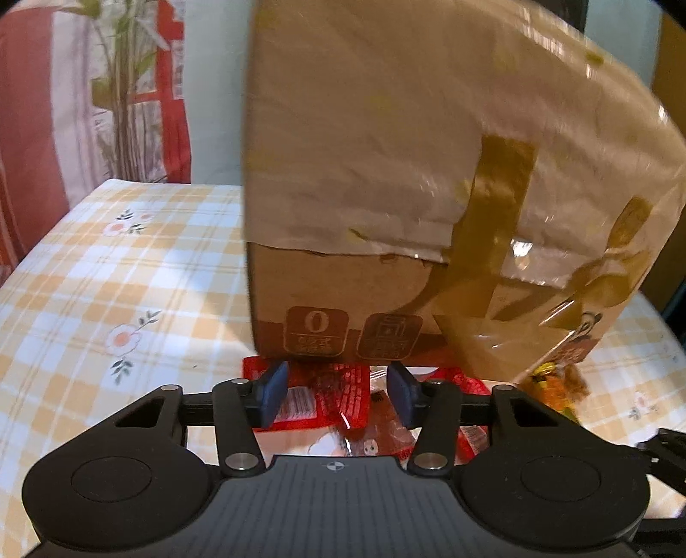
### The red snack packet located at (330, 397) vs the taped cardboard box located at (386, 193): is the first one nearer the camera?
no

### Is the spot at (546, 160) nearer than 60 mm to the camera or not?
no

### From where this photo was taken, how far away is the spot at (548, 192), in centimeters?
12.4 cm

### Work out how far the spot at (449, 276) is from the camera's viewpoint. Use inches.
6.2 in

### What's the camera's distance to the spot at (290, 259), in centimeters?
15.3 cm

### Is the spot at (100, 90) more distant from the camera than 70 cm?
no

